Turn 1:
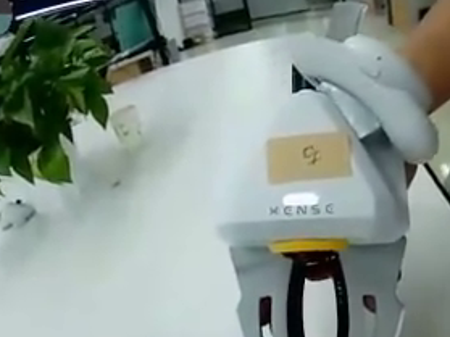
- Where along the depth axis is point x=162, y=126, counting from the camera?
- That's 803 mm.
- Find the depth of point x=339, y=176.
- Its depth is about 95 mm.
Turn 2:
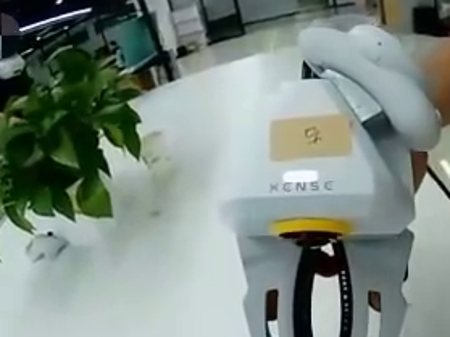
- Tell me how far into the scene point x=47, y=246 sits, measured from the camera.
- Somewhere near 641 mm.
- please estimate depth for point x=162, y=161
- Point x=162, y=161 sits about 758 mm away.
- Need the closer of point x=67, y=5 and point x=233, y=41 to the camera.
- Point x=67, y=5 is in front.
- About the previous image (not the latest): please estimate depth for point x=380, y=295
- The depth is 138 mm.
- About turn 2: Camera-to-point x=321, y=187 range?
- I'd estimate 95 mm.
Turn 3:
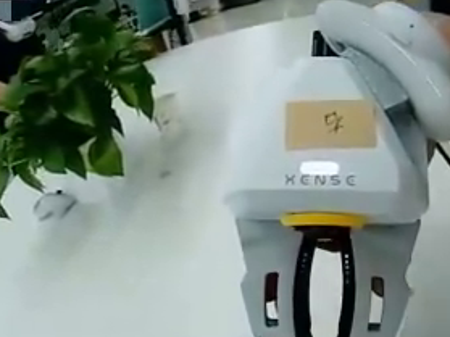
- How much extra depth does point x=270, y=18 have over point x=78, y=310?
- Point x=270, y=18 is farther by 3859 mm.
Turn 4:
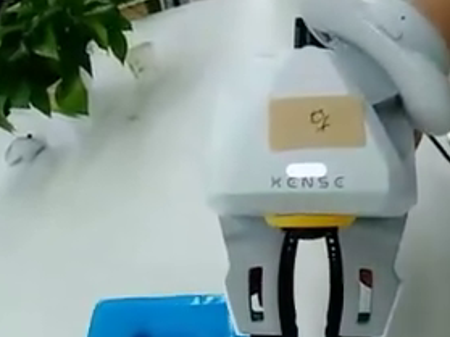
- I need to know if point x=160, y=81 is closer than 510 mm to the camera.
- No.
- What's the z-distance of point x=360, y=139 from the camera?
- Roughly 86 mm.
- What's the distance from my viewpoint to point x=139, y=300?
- Close to 238 mm.
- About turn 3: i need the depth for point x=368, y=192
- 85 mm.
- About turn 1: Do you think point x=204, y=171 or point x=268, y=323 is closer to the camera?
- point x=268, y=323
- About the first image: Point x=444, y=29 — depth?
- It's 172 mm away.
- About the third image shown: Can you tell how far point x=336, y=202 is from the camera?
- 90 mm.
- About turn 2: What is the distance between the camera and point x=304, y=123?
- Somewhere near 105 mm.
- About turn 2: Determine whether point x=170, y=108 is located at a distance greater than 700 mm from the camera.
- Yes.
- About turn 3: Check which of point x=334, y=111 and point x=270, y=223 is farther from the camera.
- Point x=270, y=223 is further.
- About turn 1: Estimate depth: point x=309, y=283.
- It's 285 mm away.
